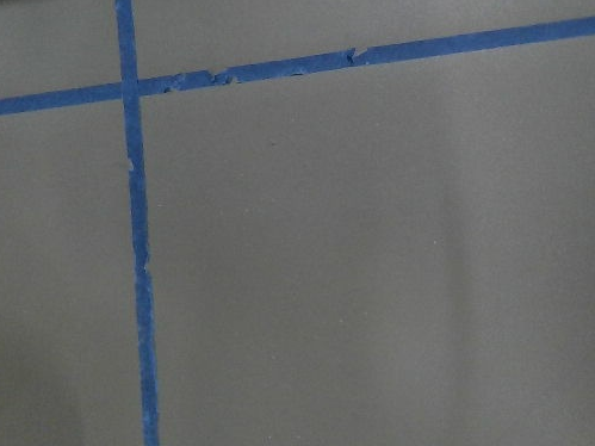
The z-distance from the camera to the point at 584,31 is 28.7 centimetres.
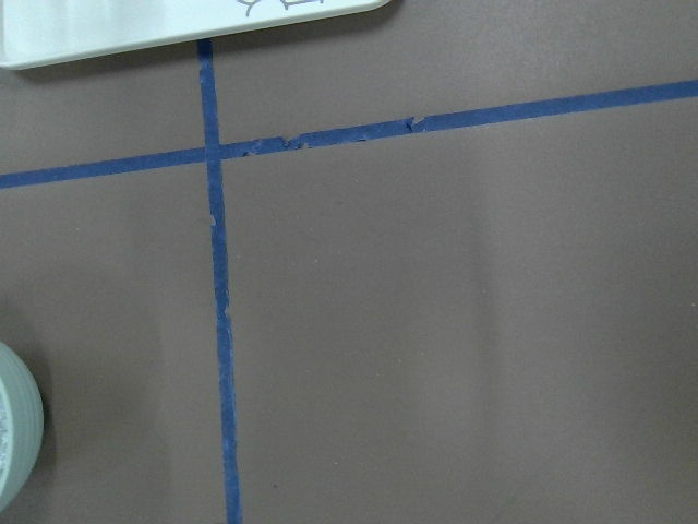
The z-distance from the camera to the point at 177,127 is 33.8 centimetres.
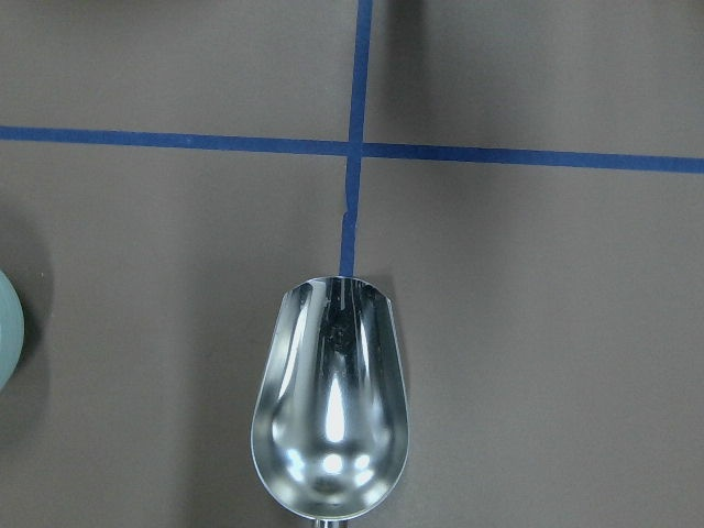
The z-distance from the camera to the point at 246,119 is 36.0 centimetres.
